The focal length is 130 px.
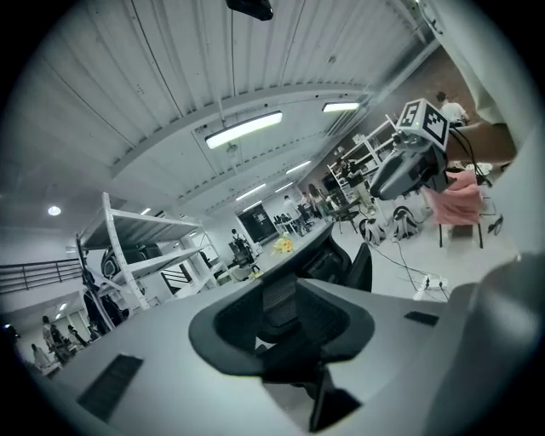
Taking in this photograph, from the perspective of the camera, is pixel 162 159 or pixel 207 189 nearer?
pixel 162 159

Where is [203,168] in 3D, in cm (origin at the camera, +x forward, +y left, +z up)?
(244.2, 151.8, 103.0)

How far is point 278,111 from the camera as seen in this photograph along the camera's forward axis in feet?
5.29

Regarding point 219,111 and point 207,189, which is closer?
point 219,111

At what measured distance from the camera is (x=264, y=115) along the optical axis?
1.56 meters

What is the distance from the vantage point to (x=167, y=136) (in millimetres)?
1102

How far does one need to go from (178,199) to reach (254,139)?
2.40 metres

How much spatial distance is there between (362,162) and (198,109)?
462.5 cm

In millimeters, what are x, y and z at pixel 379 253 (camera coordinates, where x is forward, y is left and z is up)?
(1600, -1579, -562)

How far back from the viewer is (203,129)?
1571mm

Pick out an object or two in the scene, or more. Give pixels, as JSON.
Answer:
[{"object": "chair", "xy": [294, 316]}]

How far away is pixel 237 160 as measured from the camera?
2.95m

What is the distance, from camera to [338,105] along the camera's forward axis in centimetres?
194.6

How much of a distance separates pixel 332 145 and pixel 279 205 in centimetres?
309.9

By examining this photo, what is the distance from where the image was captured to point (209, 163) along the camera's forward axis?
241.3 centimetres

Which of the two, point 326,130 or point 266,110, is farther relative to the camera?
point 326,130

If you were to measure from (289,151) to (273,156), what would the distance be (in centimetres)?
57.5

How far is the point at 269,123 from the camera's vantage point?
1.72 m
